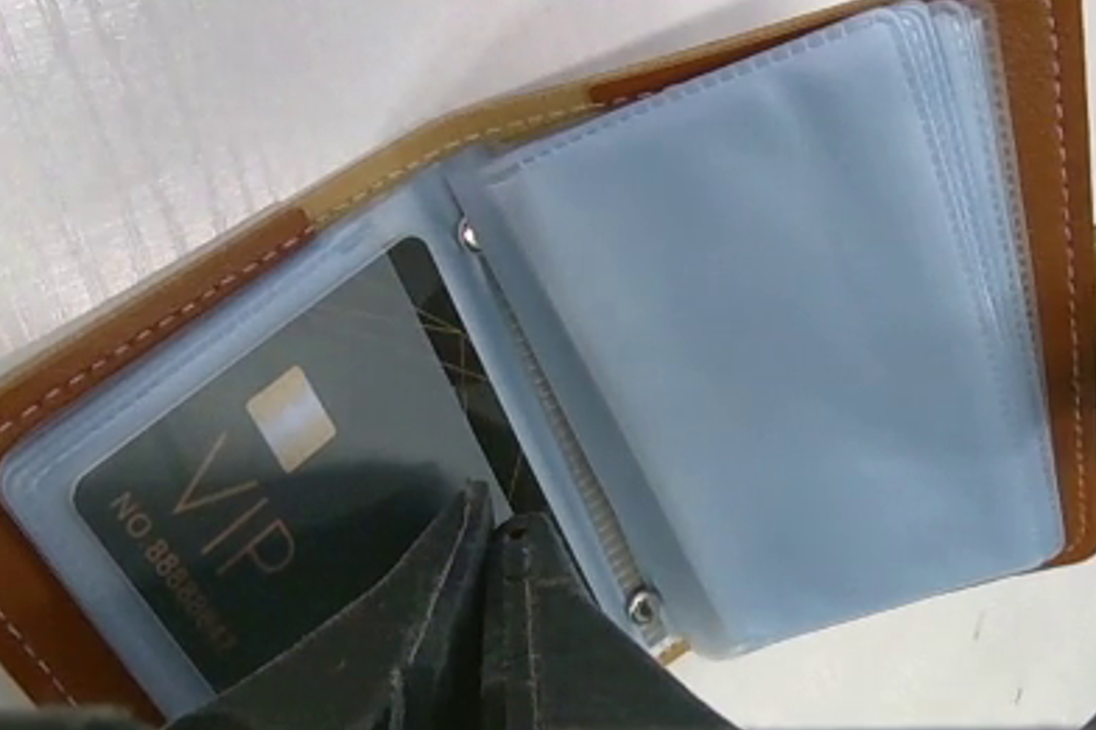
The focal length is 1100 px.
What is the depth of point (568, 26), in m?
0.155
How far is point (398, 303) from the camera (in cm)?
13.7
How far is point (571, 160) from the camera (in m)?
0.134
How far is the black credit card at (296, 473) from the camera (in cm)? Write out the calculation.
True size ≈ 5.1 cm
Endpoints: (123, 571), (482, 369)
Apparent size = √((482 - 123)² + (571 - 369)²) = 412 px
Distance = focal length · true size / apparent size = 1100 · 5.1 / 412 = 13.6 cm
